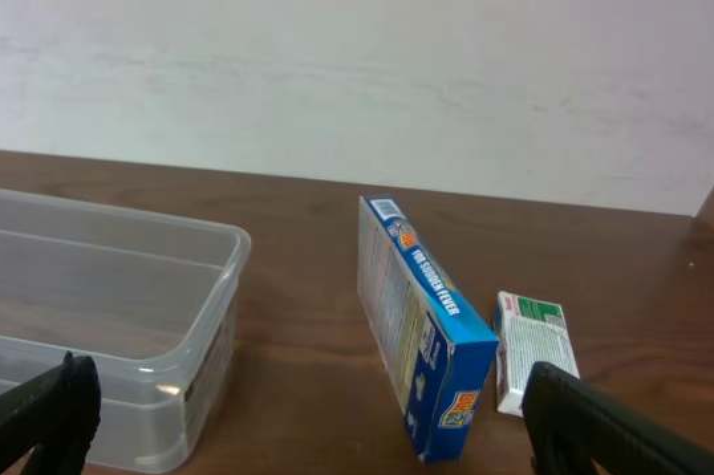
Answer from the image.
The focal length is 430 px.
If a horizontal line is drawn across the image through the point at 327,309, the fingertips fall below it.
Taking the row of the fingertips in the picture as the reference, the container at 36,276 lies above it.
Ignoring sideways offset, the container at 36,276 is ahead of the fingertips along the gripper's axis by 218 mm.
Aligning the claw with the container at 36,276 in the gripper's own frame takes 216 mm left and 96 mm down.
